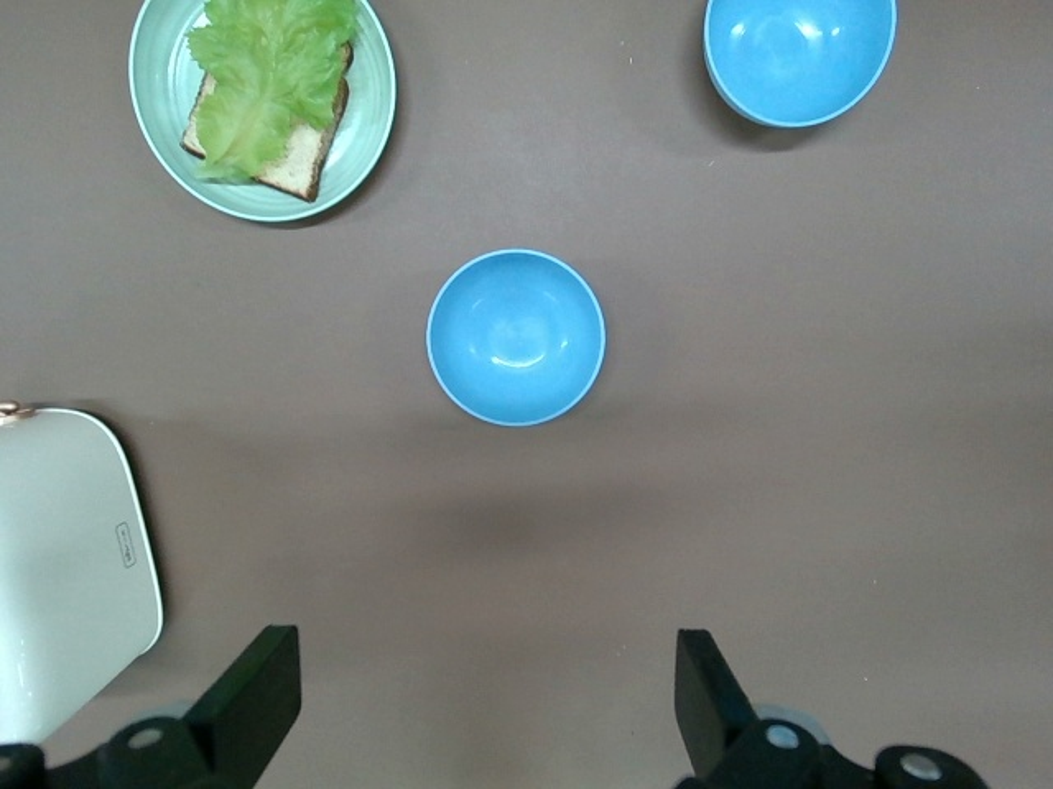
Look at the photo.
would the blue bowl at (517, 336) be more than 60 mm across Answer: yes
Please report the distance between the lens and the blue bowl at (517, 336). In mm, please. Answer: 518 mm
